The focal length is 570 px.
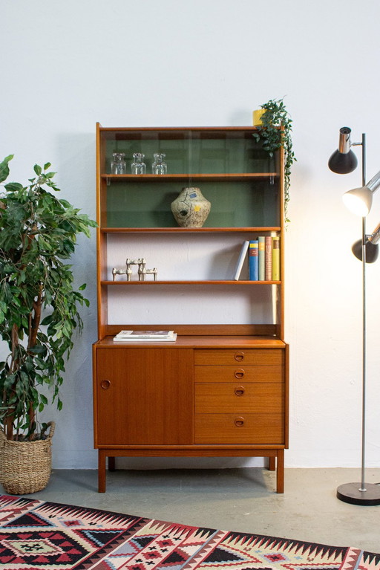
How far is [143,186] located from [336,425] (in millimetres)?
1962

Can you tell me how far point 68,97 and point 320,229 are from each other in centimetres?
183

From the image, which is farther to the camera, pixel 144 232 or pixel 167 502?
pixel 144 232

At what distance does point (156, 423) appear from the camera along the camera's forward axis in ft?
10.7

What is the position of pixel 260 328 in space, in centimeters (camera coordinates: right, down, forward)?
(45, 28, 368)

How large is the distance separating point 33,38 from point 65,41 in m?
0.21

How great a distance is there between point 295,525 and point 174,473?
3.28ft

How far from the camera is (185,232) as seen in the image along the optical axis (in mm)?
3682

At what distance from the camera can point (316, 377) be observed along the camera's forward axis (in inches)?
146

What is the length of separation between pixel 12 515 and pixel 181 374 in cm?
113

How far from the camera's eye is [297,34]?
366cm

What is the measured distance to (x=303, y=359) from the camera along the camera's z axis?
12.2ft

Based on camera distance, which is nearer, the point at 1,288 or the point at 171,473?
the point at 1,288

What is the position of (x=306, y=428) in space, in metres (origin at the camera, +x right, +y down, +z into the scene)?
(0.76, 0.93, 3.71)

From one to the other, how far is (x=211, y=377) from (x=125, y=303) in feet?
2.71

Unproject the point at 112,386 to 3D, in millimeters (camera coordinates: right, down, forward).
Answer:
(-439, 571, 3244)

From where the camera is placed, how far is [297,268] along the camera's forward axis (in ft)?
12.1

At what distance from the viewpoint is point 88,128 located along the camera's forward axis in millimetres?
3697

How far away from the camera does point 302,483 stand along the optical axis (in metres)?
3.41

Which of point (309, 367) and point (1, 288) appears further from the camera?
point (309, 367)

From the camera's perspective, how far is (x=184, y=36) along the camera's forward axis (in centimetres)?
368
